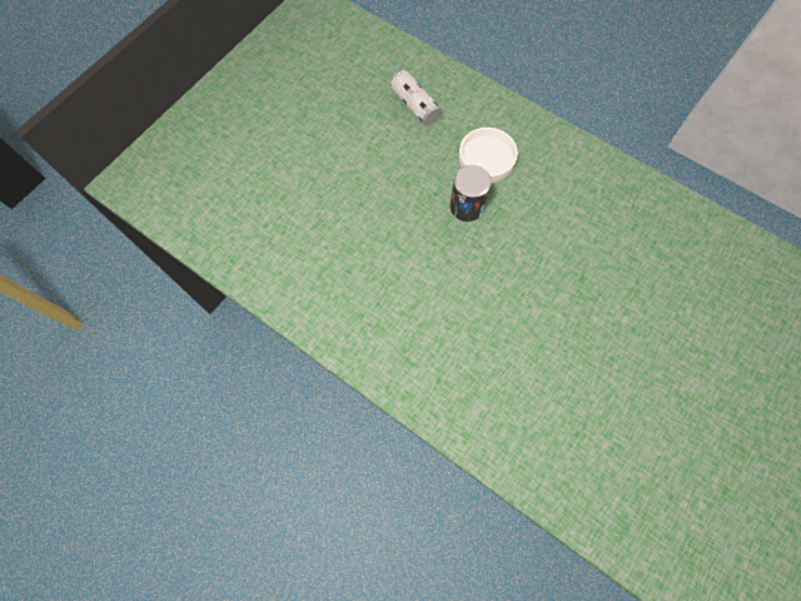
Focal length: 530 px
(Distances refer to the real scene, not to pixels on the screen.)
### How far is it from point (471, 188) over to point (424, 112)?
26 cm.

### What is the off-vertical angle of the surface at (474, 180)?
90°.

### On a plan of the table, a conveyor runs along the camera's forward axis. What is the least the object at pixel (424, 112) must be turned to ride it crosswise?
55°.

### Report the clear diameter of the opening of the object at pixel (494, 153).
12 cm.

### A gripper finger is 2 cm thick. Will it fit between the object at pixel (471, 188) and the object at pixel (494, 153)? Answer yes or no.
Yes.

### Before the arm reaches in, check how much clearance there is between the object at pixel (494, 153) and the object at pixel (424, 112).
9 cm.

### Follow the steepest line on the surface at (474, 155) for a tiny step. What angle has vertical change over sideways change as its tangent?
0°.

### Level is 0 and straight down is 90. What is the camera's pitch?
70°.

